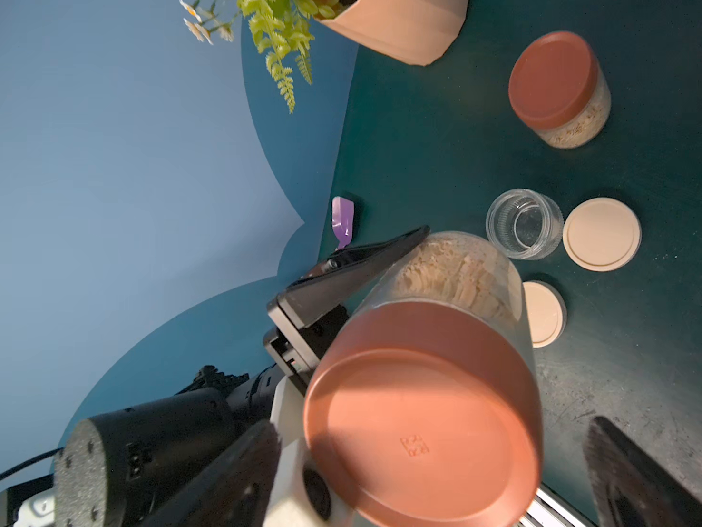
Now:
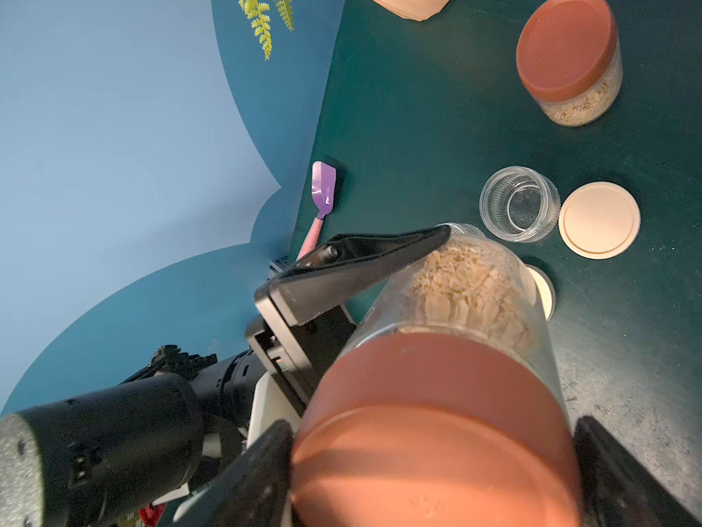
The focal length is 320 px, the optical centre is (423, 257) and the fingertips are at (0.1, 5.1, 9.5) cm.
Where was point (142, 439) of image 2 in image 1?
[185, 442]
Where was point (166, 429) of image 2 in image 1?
[205, 434]
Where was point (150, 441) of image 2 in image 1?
[191, 444]
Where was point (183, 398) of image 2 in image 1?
[218, 407]
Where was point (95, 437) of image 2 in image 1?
[147, 439]
